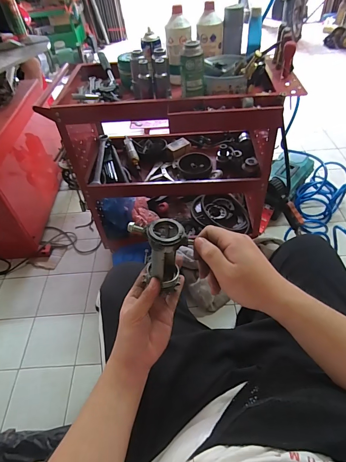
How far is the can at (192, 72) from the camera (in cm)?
84.5
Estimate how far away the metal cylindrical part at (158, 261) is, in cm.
43.0
